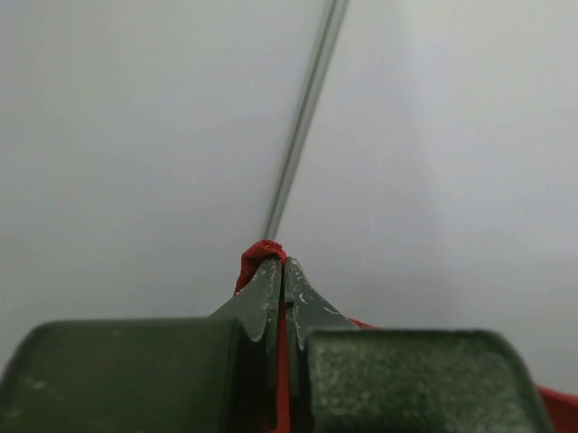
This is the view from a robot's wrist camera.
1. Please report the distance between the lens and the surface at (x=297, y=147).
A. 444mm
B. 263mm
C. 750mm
C.
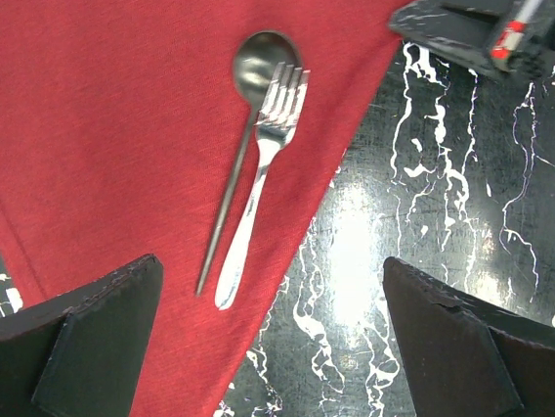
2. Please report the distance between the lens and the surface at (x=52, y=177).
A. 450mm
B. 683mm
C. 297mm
C.
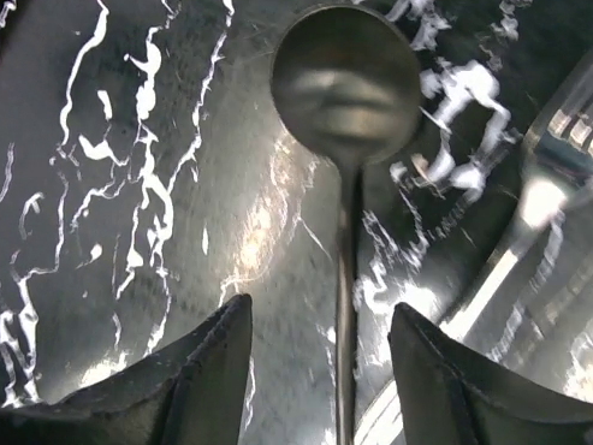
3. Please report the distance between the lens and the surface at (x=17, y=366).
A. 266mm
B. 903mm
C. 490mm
A.
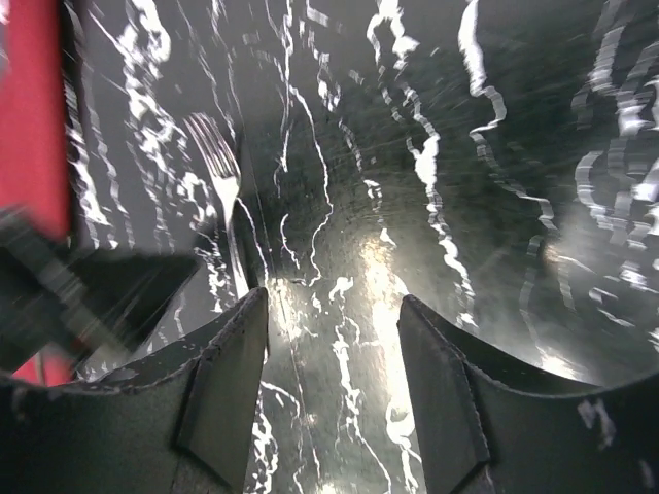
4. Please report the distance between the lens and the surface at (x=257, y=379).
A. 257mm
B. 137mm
B.
